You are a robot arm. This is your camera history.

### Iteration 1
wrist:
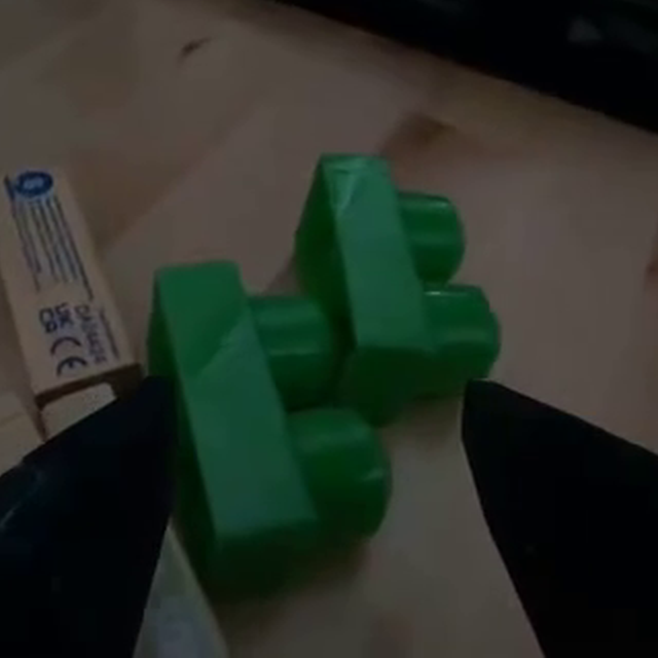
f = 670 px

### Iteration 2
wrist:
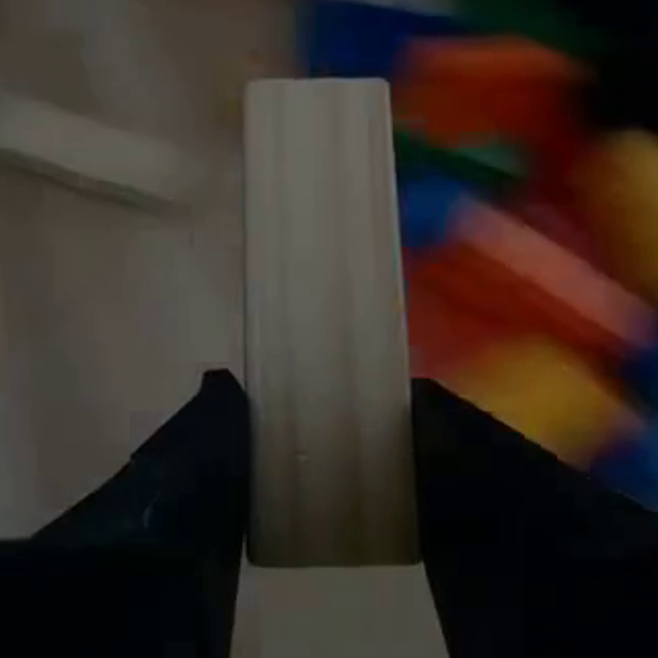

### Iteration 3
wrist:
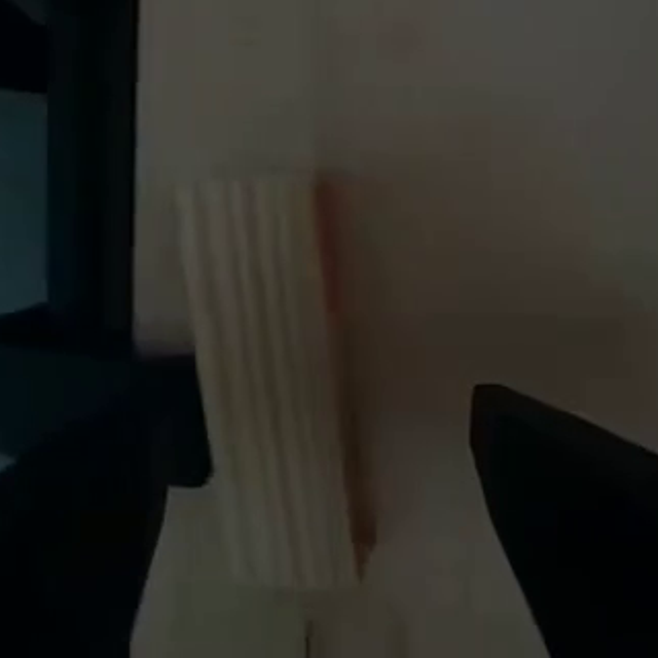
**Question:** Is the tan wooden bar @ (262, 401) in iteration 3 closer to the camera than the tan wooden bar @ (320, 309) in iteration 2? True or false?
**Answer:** false

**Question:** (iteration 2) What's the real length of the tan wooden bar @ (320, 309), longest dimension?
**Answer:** 0.076m

